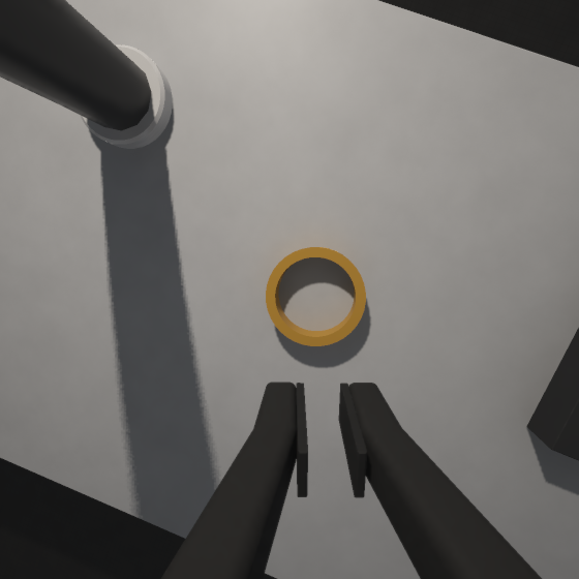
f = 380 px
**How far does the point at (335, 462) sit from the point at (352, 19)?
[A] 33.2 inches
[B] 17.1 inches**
[B]

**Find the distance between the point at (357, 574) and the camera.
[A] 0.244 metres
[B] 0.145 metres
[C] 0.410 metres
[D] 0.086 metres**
[C]

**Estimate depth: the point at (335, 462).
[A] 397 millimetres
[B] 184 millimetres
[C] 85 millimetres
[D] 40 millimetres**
[A]

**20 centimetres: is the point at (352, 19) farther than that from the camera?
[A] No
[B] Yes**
[B]

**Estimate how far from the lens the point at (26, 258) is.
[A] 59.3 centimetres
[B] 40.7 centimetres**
[B]

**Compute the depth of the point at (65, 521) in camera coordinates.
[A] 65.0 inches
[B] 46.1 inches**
[B]

